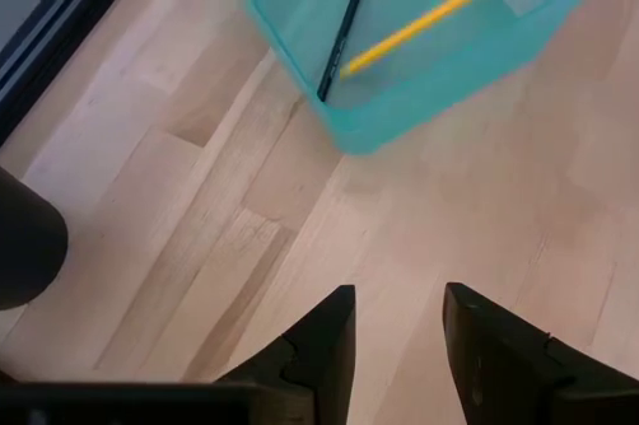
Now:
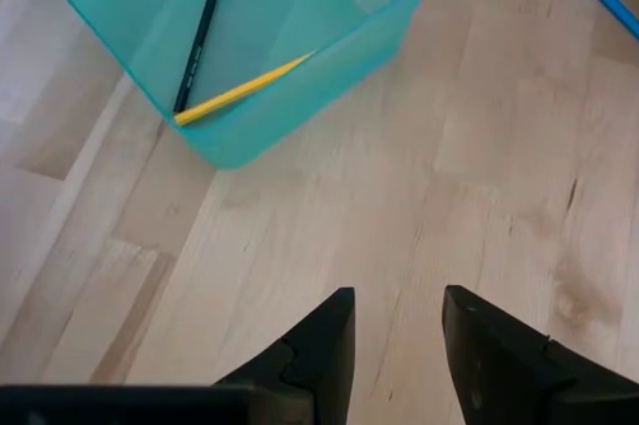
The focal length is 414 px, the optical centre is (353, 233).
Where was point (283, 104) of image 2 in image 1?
[423, 95]
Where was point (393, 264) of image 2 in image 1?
[512, 272]
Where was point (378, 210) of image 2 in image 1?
[502, 214]
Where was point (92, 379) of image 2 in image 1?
[209, 335]
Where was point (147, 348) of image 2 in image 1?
[260, 315]
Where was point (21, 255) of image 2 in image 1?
[161, 211]
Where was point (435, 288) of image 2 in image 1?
[552, 305]
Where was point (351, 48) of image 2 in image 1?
[502, 44]
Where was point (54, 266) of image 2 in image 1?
[187, 225]
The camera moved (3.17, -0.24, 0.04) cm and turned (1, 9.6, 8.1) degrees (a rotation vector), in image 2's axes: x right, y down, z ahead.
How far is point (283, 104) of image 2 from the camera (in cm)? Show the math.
Same point in image 1: (423, 95)
Lens distortion: small
With the camera's turn undone = (423, 95) rotated by (-1, -9.6, -8.1) degrees = (334, 101)
Parallax in x = 334 - 283 = 51 px
Pixels from centre = 334 - 353 = -19 px
Depth = (focal length × move right - pixels from centre × move ahead) / parallax = (414 × 3.17 - (-19) × 0.04) / 51 = (1312.38 - (-0.76)) / 51 = 1313.14 / 51 = 25.7 cm
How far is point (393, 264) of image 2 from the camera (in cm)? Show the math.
Same point in image 1: (512, 272)
Lens distortion: small
With the camera's turn undone = (512, 272) rotated by (-1, -9.6, -8.1) degrees = (441, 260)
Parallax in x = 441 - 393 = 48 px
Pixels from centre = 441 - 353 = 88 px
Depth = (focal length × move right - pixels from centre × move ahead) / parallax = (414 × 3.17 - 88 × 0.04) / 48 = (1312.38 - 3.52) / 48 = 1308.86 / 48 = 27.3 cm
